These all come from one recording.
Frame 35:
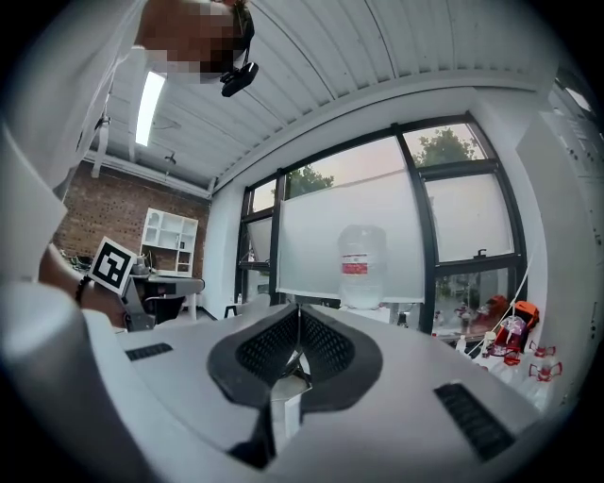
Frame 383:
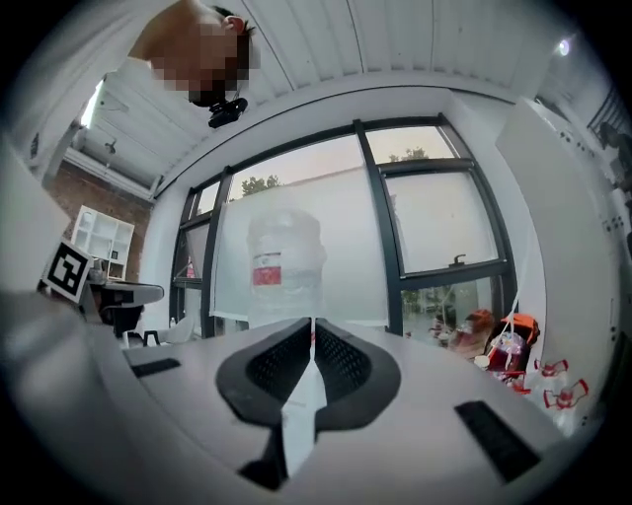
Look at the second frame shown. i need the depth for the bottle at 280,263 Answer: about 44 cm
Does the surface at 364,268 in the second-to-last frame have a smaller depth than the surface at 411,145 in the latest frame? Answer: yes
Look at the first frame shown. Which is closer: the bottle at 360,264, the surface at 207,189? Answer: the bottle at 360,264
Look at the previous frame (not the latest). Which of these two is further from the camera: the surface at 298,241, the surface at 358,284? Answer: the surface at 298,241
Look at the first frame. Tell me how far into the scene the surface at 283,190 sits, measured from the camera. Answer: about 208 cm
